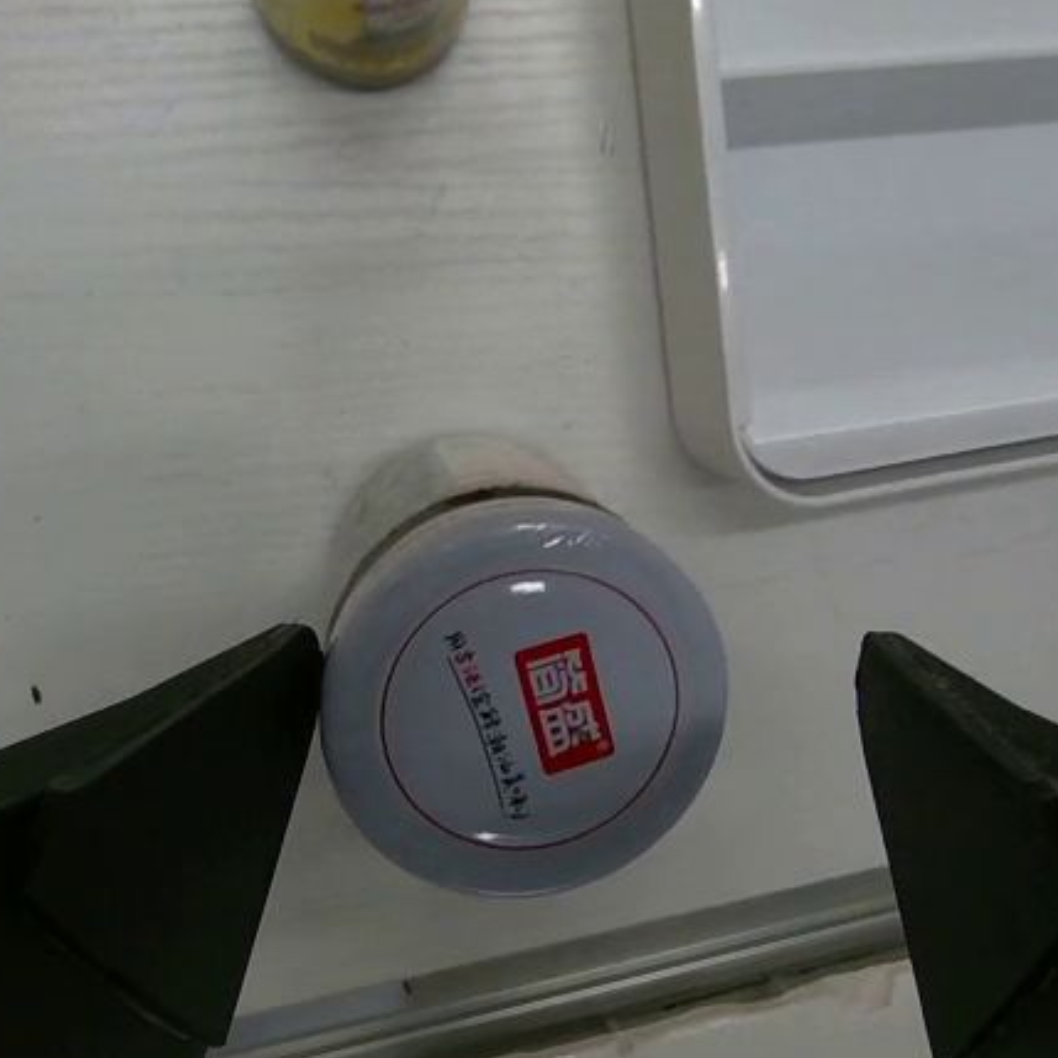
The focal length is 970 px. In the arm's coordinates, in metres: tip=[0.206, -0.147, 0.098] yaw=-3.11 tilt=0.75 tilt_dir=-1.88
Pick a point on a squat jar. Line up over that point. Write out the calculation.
Squat jar: pixel (524, 694)
Where the gripper would land: (582, 651)
Error right in the picture: about -0.011 m
Error up in the picture: about -0.003 m
Picture right, in the arm's axes = (cos(yaw), sin(yaw)) = (cos(-3.11), sin(-3.11)) = (-1.000, -0.032)
Picture up, in the arm's axes = (-sin(yaw), cos(yaw)) = (0.032, -1.000)
Move = error right * picture right + error up * picture up = -0.011 * (-1.000, -0.032) + (-0.003) * (0.032, -1.000) = (0.011, 0.003) m
New position = tip + move = (0.206, -0.147) + (0.011, 0.003) = (0.217, -0.144) m
Length of the move = sqrt(0.011^2 + 0.003^2) = 0.011 m
Lined up to begin with (within 0.02 m)? 0.011 < 0.02, so yes
